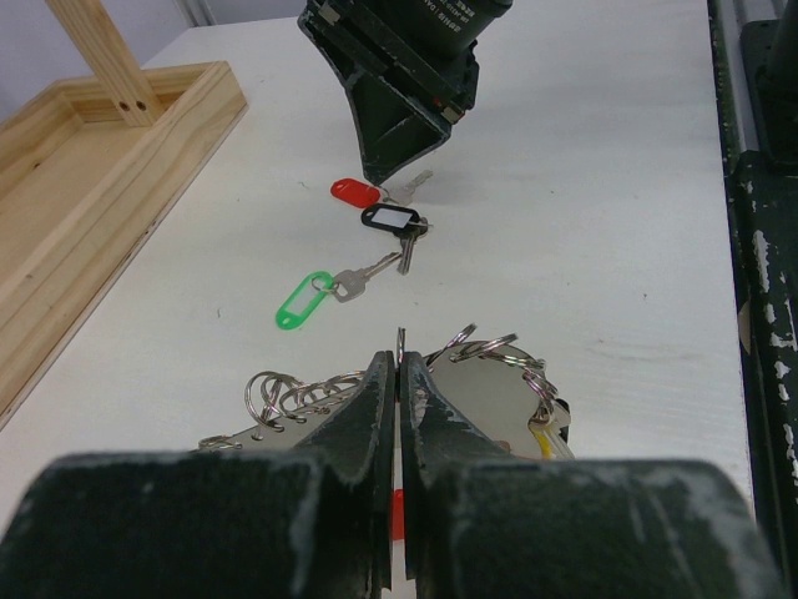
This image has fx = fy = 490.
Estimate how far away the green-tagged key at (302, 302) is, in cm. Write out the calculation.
Physical size: about 5.0 cm
Edge pixels: (280, 328), (328, 272)
Apparent size = sqrt((328 - 280)^2 + (328 - 272)^2) = 74 px
Depth = focal length * physical size / apparent size = 490 * 5.0 / 74 = 33.1 cm
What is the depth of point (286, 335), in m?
0.303
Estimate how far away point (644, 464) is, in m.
0.033
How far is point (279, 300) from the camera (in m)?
0.324
